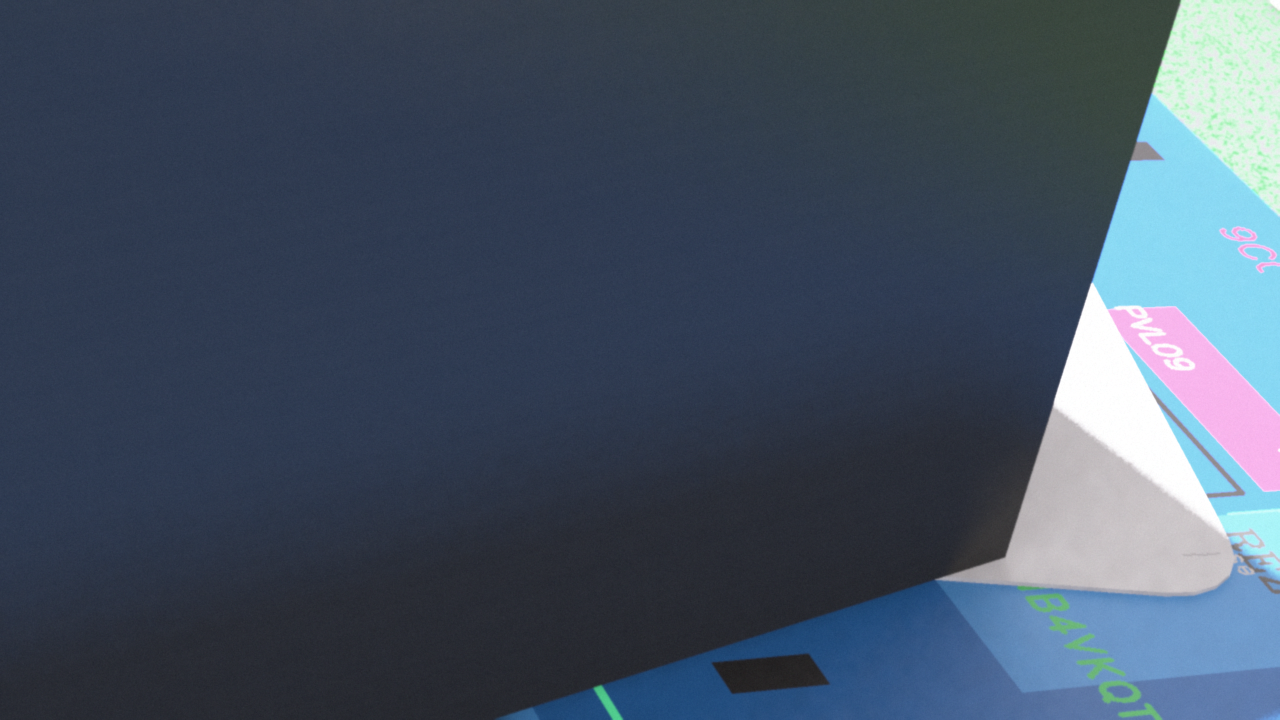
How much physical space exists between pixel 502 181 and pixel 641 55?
25 mm

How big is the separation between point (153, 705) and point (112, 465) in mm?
43

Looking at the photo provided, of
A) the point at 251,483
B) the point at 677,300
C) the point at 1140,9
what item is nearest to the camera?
the point at 251,483

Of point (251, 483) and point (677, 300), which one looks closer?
point (251, 483)

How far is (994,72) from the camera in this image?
49.8 cm

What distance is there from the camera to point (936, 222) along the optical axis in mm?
508

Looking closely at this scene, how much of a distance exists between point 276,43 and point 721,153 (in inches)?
3.26

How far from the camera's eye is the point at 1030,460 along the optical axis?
0.558 m

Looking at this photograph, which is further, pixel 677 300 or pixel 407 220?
pixel 677 300

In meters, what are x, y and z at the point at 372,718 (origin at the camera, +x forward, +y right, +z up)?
(0.485, -0.037, -0.050)

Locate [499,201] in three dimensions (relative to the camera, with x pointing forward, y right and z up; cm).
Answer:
(44.5, -1.8, 2.0)

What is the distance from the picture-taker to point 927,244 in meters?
0.509

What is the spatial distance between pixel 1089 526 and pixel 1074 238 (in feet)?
0.226

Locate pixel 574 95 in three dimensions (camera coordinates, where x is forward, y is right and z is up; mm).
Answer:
(444, -8, 34)

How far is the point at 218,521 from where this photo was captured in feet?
1.454

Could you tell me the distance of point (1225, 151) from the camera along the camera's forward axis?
8.224 ft

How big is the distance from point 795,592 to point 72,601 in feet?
0.457

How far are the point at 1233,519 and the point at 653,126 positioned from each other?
182mm

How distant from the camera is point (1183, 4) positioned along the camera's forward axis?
272.3cm

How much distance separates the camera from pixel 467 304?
452 mm

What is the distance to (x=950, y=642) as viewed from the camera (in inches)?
21.50

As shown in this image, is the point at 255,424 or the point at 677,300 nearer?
the point at 255,424

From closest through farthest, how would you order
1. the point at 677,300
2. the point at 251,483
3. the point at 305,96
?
the point at 305,96, the point at 251,483, the point at 677,300
